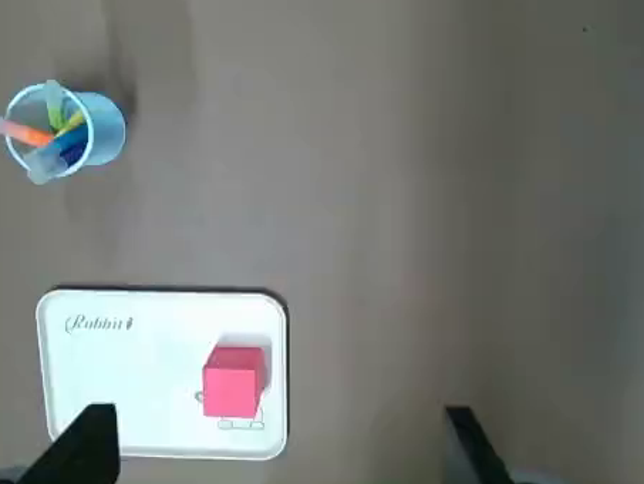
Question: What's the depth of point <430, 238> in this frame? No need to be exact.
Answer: Its depth is about 0.64 m.

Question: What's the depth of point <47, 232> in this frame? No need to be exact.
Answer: Its depth is about 0.65 m.

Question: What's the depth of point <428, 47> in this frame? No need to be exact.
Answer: Its depth is about 0.60 m.

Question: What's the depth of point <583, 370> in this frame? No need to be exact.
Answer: Its depth is about 0.67 m.

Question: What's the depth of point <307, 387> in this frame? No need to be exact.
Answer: Its depth is about 0.69 m.

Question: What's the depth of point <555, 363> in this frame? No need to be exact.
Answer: Its depth is about 0.67 m.

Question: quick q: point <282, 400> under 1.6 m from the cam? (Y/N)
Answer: Y.

